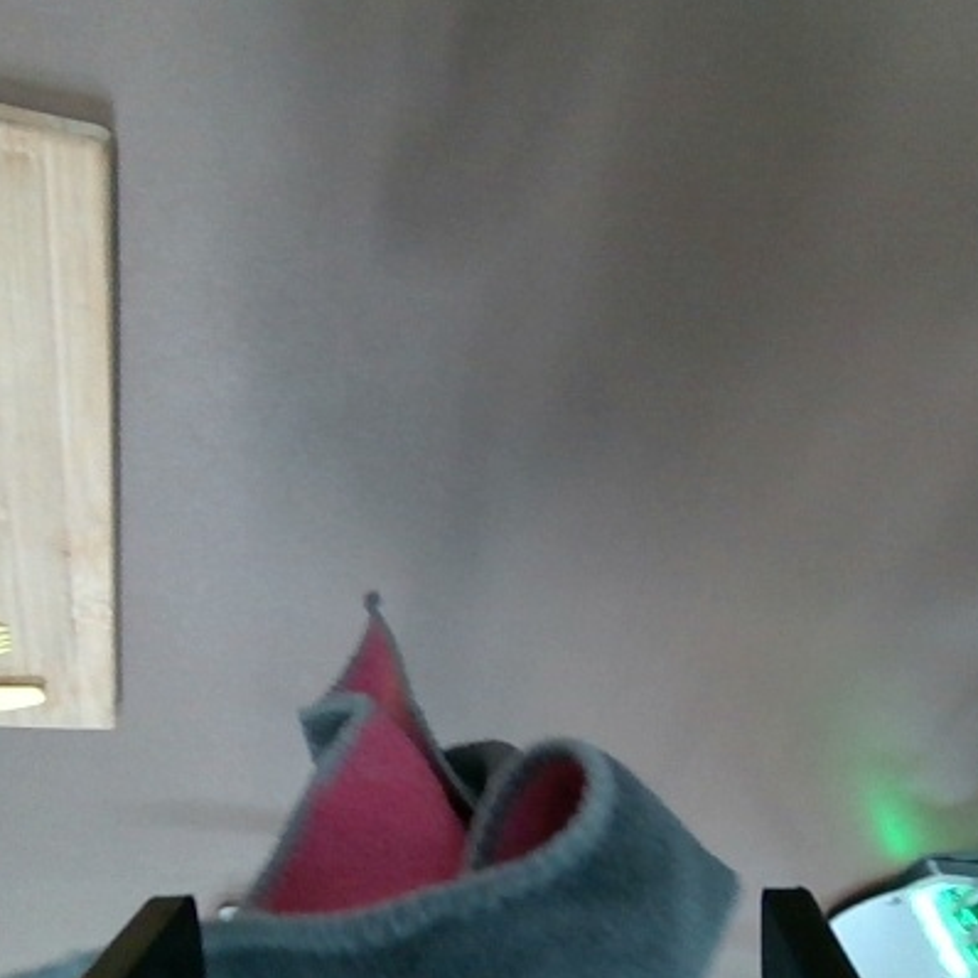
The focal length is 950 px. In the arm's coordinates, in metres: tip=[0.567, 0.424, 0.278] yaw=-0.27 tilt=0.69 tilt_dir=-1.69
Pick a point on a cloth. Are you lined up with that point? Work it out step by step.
Cloth: pixel (470, 947)
Where the gripper would land, going straight down: (485, 898)
Offset right in the picture ≈ -0.003 m
Offset up in the picture ≈ -0.006 m
Picture right, in the arm's axes = (cos(yaw), sin(yaw)) = (cos(-0.27), sin(-0.27)) = (0.964, -0.267)
Picture up, in the arm's axes = (-sin(yaw), cos(yaw)) = (0.267, 0.964)
Move = offset right × picture right + offset up × picture up = -0.003 × (0.964, -0.267) + (-0.006) × (0.267, 0.964) = (-0.004, -0.005) m
New position = tip + move = (0.567, 0.424) + (-0.004, -0.005) = (0.563, 0.419) m
Length of the move = √((-0.004)² + (-0.005)²) = 0.006 m
Lined up (within 0.02 m)? 0.006 < 0.02, so yes
